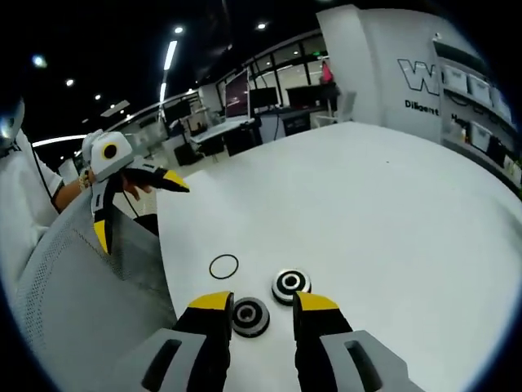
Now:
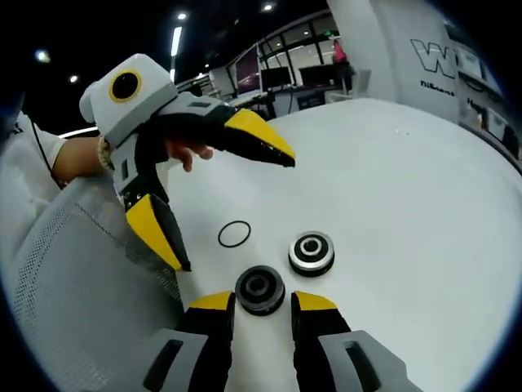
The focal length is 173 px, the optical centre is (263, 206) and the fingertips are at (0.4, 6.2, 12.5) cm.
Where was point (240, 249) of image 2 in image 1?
[229, 281]
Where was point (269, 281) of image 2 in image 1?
[256, 310]
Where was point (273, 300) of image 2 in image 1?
[260, 326]
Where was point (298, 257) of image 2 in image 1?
[280, 290]
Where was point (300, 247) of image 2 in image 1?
[282, 281]
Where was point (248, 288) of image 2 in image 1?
[239, 316]
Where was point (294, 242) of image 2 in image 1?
[276, 277]
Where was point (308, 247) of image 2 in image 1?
[288, 282]
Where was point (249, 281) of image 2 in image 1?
[239, 310]
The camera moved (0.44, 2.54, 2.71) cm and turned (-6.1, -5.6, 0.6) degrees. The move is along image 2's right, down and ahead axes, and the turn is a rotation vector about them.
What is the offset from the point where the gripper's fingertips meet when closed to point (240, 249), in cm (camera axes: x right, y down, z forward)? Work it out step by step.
In image 1: (229, 281)
Lens distortion: too large to triangulate
Estimated depth ≈ 19.3 cm
Right of the camera ≈ -2.7 cm
Down from the camera ≈ 4.9 cm
Offset = (right, down, depth) − fingertips = (-2.7, 4.9, 19.3) − (0.4, 6.2, 12.5) = (-3.1, -1.3, 6.8) cm
Between the fingers? no
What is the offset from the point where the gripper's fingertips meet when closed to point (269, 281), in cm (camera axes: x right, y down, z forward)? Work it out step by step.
In image 1: (256, 310)
Lens distortion: too large to triangulate
Estimated depth ≈ 13.5 cm
Right of the camera ≈ 0.5 cm
Down from the camera ≈ 6.3 cm
Offset = (right, down, depth) − fingertips = (0.5, 6.3, 13.5) − (0.4, 6.2, 12.5) = (0.1, 0.1, 1.0) cm
Between the fingers? maybe
